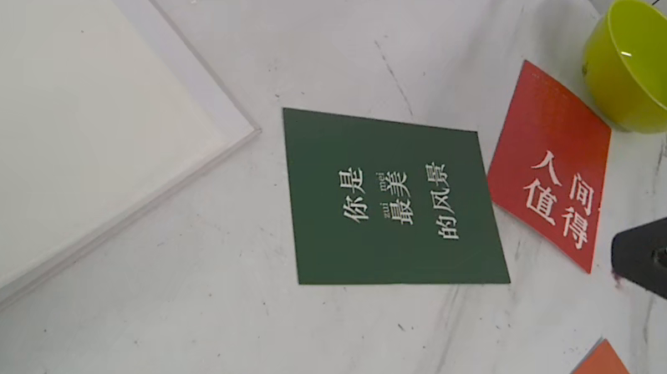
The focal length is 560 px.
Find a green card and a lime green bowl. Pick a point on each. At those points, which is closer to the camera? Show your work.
Green card: pixel (391, 205), depth: about 33.3 cm
Lime green bowl: pixel (648, 104), depth: about 42.0 cm
Compare the depths: 33.3 < 42.0
Closer to the camera: green card
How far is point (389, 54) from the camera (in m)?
0.39
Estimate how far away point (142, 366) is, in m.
0.24
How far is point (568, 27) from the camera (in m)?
0.50
